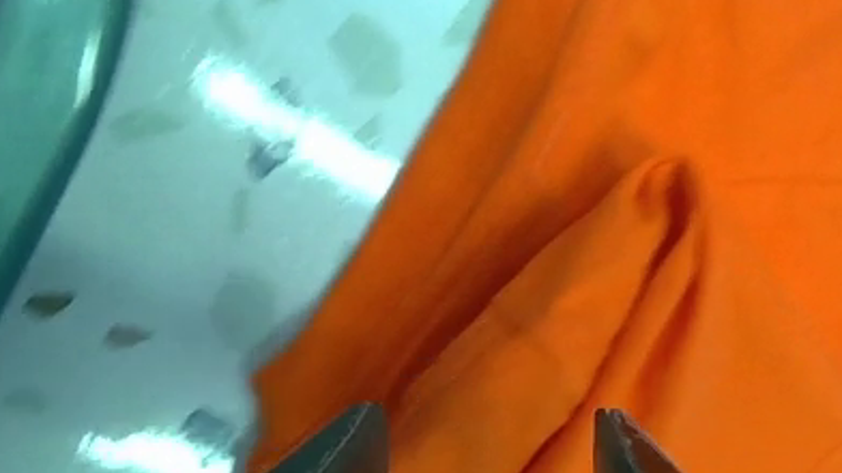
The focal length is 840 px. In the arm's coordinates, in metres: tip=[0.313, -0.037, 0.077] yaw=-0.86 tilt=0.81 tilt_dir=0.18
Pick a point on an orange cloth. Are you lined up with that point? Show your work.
Orange cloth: pixel (808, 170)
Where the gripper would land if lowered straight down: (367, 343)
Error right in the picture: about 0.149 m
Error up in the picture: about 0.042 m
Picture right, in the arm's axes = (cos(yaw), sin(yaw)) = (cos(-0.86), sin(-0.86)) = (0.652, -0.758)
Picture up, in the arm's axes = (-sin(yaw), cos(yaw)) = (0.758, 0.652)
Move = error right * picture right + error up * picture up = 0.149 * (0.652, -0.758) + 0.042 * (0.758, 0.652) = (0.129, -0.086) m
New position = tip + move = (0.313, -0.037) + (0.129, -0.086) = (0.442, -0.123) m
Distance to move = sqrt(0.129^2 + (-0.086)^2) = 0.155 m
Lined up (within 0.02 m)? 0.155 >= 0.02, so no
